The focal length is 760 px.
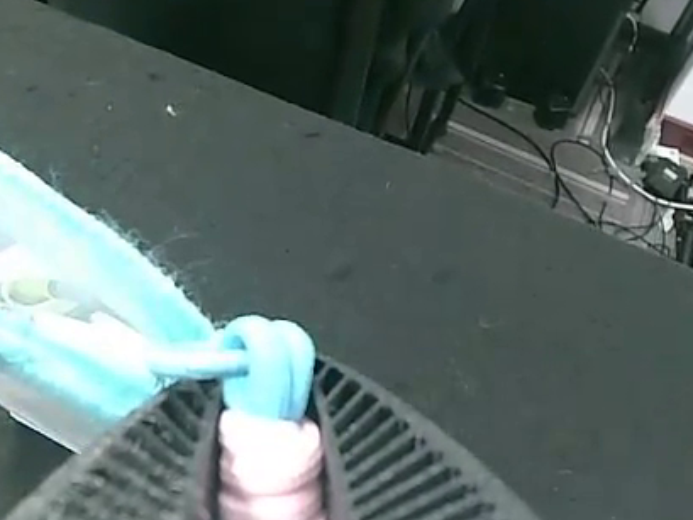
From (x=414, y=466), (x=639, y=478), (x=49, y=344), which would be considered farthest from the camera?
(x=639, y=478)

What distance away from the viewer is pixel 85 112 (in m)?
0.456

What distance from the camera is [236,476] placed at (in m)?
0.113

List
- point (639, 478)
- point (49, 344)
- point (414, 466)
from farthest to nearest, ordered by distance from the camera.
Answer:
point (639, 478)
point (49, 344)
point (414, 466)

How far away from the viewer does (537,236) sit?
1.443 ft

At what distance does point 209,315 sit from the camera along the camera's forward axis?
375 mm

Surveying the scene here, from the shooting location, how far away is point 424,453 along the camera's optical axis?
0.342ft

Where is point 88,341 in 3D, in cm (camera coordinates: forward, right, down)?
(13.8, -4.6, 1.5)

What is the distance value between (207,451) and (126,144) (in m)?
0.364

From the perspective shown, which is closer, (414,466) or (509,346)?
(414,466)

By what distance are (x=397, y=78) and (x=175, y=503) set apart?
731mm

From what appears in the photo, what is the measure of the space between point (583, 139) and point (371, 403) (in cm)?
160.0

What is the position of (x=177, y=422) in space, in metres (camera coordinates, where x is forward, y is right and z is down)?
(0.114, -0.025, 0.024)

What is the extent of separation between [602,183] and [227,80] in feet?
3.950

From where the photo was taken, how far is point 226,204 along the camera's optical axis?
16.65 inches

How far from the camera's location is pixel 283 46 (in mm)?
711

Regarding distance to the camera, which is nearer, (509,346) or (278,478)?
(278,478)

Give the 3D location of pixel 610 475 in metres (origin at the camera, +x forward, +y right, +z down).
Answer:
(0.351, 0.120, 0.098)

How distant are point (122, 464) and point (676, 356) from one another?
0.361m

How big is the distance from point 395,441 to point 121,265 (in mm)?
63

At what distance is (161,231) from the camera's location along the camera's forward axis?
405 mm

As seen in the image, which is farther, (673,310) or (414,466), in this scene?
(673,310)

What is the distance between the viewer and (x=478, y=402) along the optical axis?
36.5 cm
